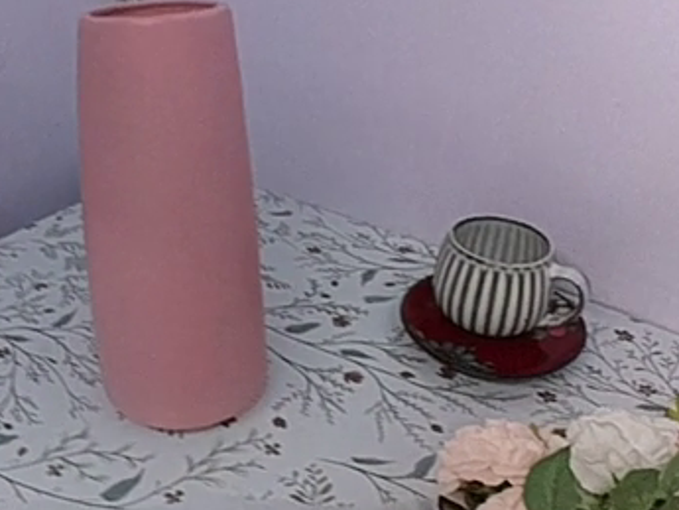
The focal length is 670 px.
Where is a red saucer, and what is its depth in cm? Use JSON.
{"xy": [546, 351], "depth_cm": 51.1}
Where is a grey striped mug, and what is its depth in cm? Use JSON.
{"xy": [496, 274], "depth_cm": 48.8}
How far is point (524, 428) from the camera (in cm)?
37.5
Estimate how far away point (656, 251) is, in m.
0.534
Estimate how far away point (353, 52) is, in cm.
64.9
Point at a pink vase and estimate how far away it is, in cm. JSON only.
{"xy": [164, 150], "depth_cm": 35.2}
